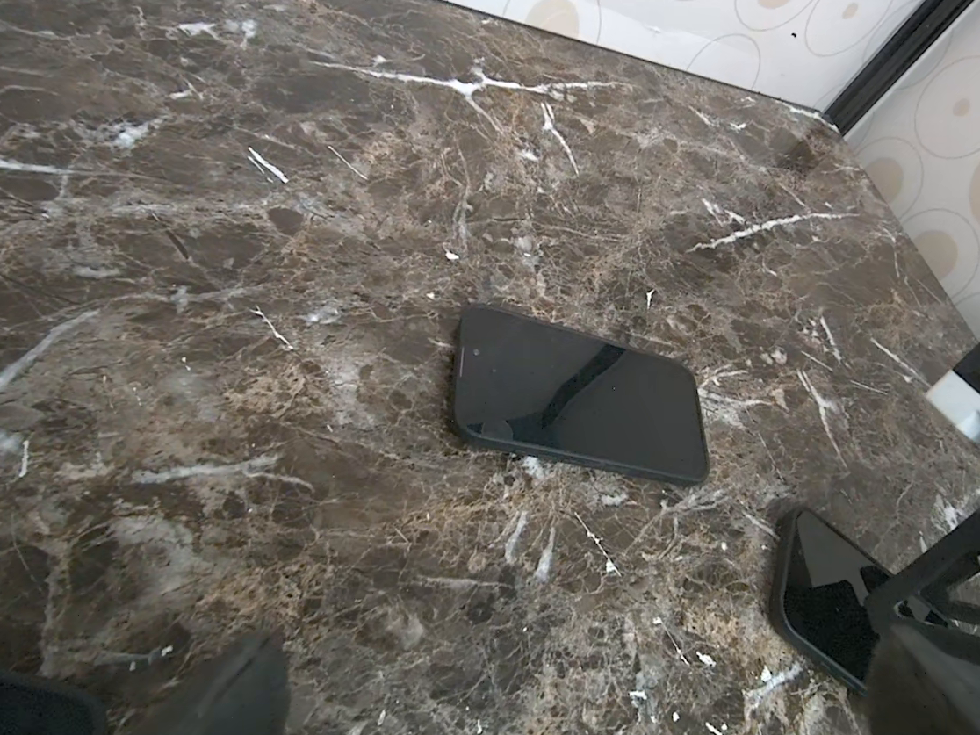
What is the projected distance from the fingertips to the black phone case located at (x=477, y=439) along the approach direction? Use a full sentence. To be level with the black phone case located at (x=477, y=439), the gripper must still advance 16.3 centimetres.
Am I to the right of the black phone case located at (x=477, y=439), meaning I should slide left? yep
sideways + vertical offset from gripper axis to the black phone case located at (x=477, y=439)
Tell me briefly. Go 4.1 centimetres left and 7.6 centimetres down.
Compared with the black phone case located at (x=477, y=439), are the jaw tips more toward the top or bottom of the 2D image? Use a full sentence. The jaw tips are nearer the bottom of the 2D image than the black phone case located at (x=477, y=439).
